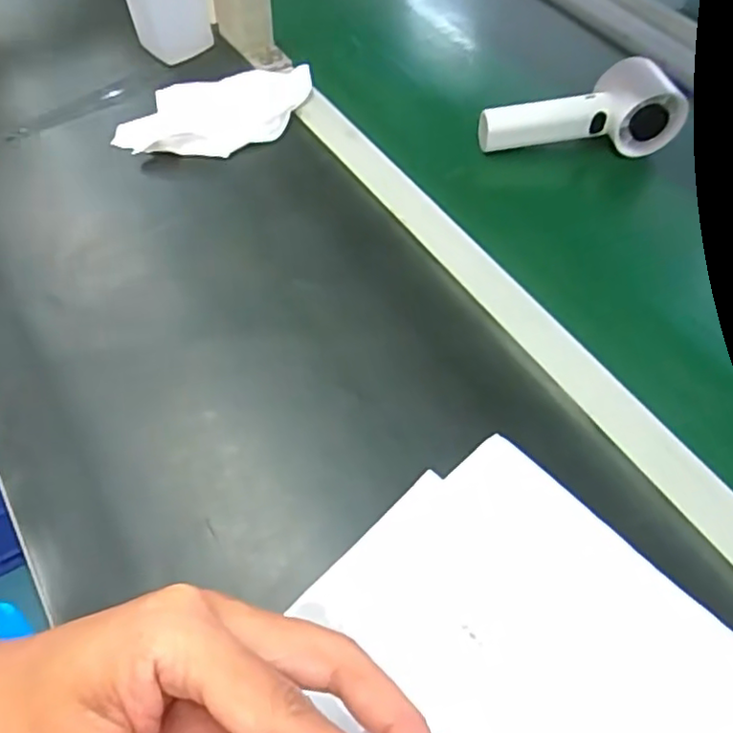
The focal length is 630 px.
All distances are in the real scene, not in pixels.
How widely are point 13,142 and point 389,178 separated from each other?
1.041 feet

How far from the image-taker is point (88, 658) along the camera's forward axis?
0.537ft

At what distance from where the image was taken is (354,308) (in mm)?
423

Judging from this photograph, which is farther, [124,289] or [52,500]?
[124,289]

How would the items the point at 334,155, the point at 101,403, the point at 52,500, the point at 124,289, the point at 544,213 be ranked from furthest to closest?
the point at 544,213, the point at 334,155, the point at 124,289, the point at 101,403, the point at 52,500

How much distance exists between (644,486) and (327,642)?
0.237 metres

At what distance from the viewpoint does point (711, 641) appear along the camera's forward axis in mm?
305

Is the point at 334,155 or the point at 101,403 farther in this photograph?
the point at 334,155

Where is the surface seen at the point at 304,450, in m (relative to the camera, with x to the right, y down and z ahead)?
(-0.036, 0.049, 0.368)

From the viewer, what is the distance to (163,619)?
169 millimetres

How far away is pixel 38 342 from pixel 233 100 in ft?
0.839

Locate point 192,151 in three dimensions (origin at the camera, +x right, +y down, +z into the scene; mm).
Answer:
(-140, -173, 507)

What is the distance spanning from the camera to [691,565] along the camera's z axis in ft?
1.077

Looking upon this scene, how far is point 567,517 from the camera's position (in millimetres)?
343

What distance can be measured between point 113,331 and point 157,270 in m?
0.057

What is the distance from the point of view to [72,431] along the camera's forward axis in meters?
0.382

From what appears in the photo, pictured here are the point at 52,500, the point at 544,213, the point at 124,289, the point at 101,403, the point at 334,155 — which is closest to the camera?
the point at 52,500

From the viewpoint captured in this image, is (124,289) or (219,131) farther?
(219,131)

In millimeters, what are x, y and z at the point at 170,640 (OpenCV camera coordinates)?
(-51, 72, 165)

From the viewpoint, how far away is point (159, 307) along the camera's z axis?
0.431 metres

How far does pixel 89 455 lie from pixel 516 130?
0.392 m

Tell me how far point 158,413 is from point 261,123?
0.262 metres

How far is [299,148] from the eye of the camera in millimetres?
507
